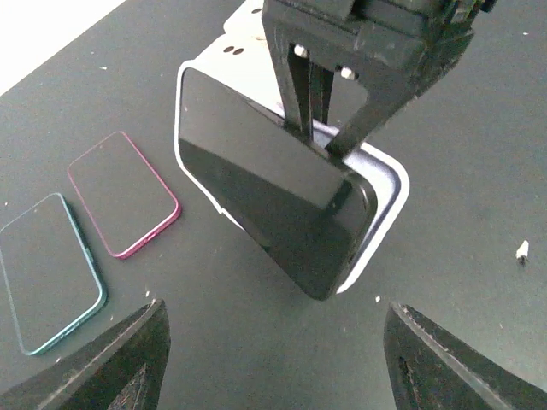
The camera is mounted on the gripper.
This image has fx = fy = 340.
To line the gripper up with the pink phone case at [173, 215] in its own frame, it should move 89 millimeters left and 59 millimeters down.
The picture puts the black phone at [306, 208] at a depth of 151 millimeters.
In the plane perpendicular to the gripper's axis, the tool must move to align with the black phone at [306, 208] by 13 millimeters right and 5 millimeters up.
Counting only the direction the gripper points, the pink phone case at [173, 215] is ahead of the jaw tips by 182 millimeters.
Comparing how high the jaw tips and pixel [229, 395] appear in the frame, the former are higher.
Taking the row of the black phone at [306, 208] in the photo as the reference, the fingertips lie below it.
